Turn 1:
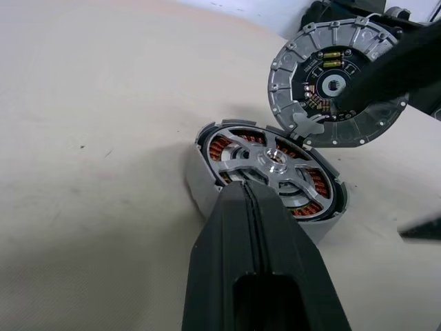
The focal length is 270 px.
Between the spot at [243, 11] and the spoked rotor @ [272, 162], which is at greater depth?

The spot at [243, 11]

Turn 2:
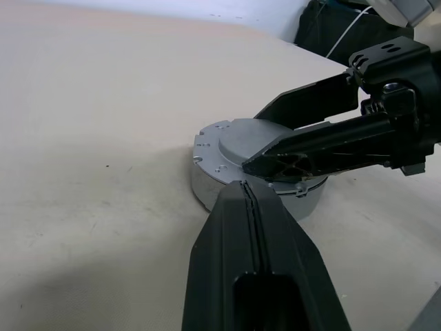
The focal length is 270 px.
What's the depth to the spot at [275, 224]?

Approx. 6.7 centimeters

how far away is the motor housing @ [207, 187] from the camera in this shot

Approx. 16.0 centimeters

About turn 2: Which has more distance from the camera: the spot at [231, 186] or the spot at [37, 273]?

The spot at [37, 273]

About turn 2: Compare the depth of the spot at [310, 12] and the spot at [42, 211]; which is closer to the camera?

The spot at [42, 211]

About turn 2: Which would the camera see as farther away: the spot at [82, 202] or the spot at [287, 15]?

The spot at [287, 15]

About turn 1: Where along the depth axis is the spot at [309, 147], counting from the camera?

Approx. 18.2 centimeters

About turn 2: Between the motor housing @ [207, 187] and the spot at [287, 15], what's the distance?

Approx. 90.6 centimeters

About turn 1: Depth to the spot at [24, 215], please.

Approx. 11.8 centimeters

